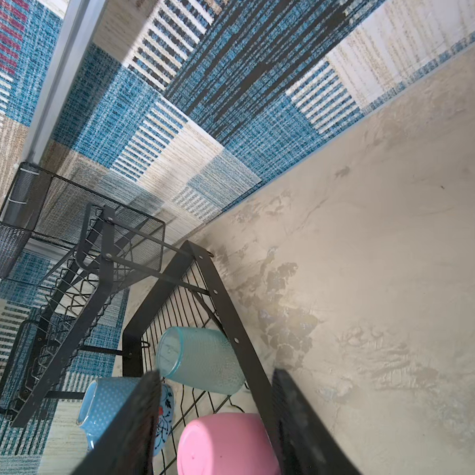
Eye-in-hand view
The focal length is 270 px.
(1) Would a block dropped immediately to the image-right of the opaque pink cup at (223, 446) crowd the space between the opaque pink cup at (223, 446) and the blue mug at (107, 393)?
Solution: no
(2) A point one quarter of the way from the opaque pink cup at (223, 446) toward the blue mug at (107, 393) lies on which side of the opaque pink cup at (223, 446), right or left?
Solution: left
